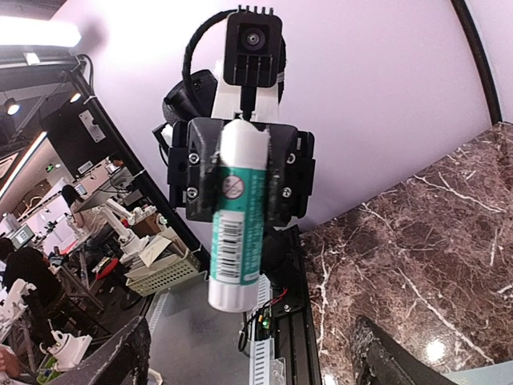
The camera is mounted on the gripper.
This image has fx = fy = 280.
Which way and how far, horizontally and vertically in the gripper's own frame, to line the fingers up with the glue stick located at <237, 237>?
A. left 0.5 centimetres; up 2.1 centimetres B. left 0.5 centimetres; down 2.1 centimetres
A
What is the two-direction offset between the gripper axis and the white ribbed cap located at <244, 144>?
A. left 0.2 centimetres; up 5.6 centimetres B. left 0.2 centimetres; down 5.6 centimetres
A
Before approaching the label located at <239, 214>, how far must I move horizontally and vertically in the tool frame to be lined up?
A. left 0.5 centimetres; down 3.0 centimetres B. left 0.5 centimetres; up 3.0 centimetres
B
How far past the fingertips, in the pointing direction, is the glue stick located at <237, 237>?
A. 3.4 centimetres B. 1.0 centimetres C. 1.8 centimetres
A
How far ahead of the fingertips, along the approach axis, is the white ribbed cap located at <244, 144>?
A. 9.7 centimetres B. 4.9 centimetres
B
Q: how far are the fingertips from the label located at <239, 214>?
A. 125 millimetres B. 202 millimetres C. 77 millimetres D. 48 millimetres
D
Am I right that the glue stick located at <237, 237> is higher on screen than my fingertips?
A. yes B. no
A
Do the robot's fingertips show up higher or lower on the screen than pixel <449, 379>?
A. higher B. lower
A
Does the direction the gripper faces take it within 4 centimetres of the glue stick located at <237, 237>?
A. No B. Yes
B
